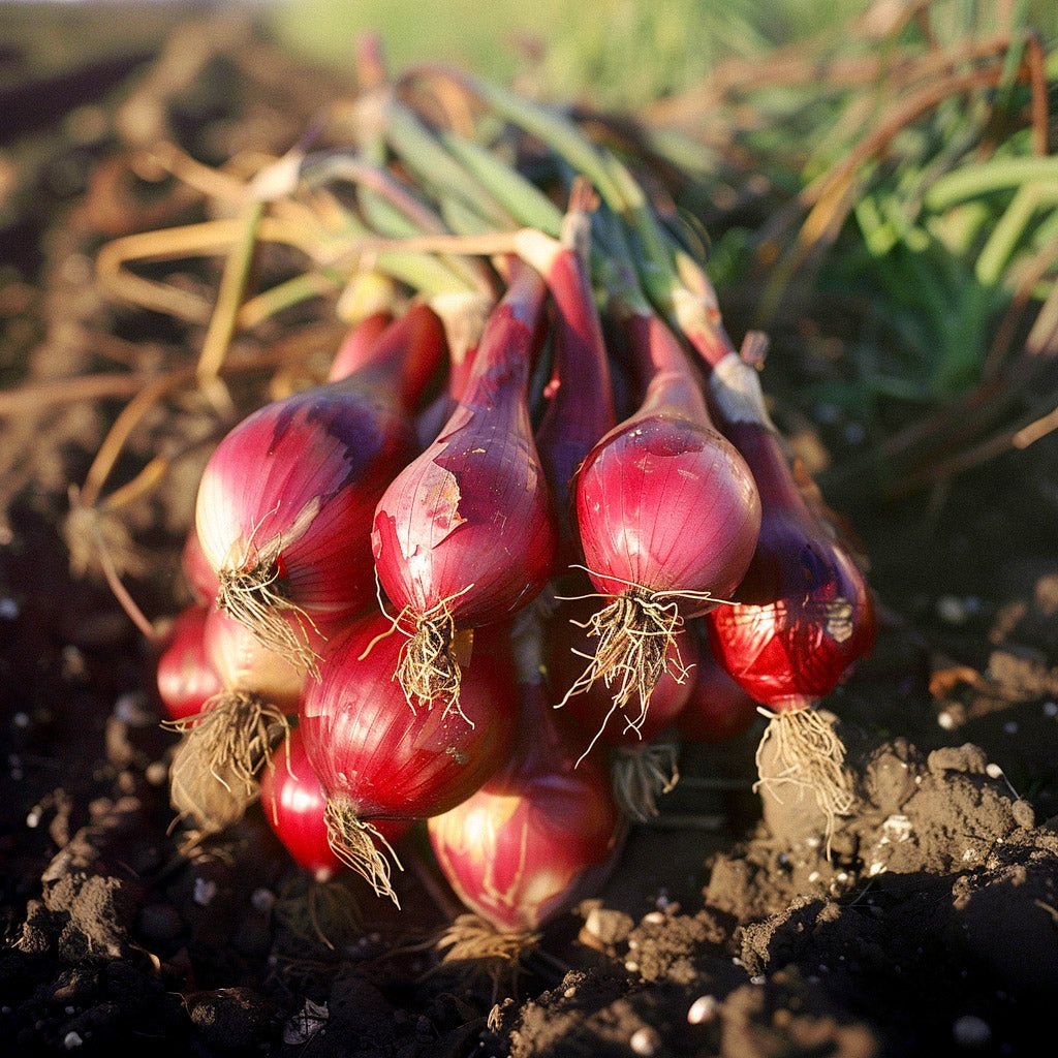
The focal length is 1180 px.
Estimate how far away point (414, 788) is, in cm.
39.4
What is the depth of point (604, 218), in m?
0.555
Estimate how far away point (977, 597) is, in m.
0.551
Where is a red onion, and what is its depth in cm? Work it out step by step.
Location: (790, 604)
Edge pixels: (734, 353), (829, 823)
Size in pixels = √((829 - 734)² + (823 - 353)²) = 480 px
Actual size ≈ 17.0 cm
Depth = focal length · actual size / size in pixels = 1180 · 17.0 / 480 = 41.8 cm
